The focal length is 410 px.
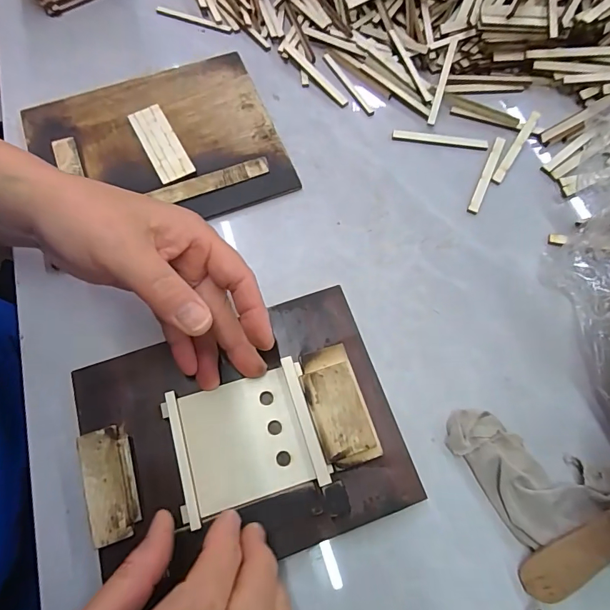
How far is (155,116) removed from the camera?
0.344 metres

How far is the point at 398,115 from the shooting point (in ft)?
1.154

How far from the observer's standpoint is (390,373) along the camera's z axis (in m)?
0.278

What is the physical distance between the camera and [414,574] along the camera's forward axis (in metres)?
0.238

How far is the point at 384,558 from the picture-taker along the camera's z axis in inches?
9.48

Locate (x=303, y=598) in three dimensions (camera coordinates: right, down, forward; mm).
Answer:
(-1, 168, 232)

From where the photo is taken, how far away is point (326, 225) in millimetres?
318

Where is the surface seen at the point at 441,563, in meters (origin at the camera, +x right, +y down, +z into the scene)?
(0.081, 0.153, 0.240)

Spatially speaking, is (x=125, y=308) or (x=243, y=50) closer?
(x=125, y=308)

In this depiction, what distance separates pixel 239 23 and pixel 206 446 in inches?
14.91

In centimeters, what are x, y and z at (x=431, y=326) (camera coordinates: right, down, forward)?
(9.0, 1.5, 29.1)

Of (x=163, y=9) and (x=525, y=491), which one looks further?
(x=163, y=9)

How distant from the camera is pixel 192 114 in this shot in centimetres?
34.7

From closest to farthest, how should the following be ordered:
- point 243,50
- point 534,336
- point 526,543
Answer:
point 526,543
point 534,336
point 243,50

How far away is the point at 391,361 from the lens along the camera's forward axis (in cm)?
28.2

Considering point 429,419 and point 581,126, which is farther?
point 581,126

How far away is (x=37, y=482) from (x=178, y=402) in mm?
100

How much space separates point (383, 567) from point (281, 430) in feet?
0.325

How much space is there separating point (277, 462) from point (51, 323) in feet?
0.622

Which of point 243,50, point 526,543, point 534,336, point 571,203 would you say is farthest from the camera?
point 243,50

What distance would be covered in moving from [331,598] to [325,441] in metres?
0.087

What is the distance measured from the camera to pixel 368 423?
0.251 meters

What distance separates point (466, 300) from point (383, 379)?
0.085 meters
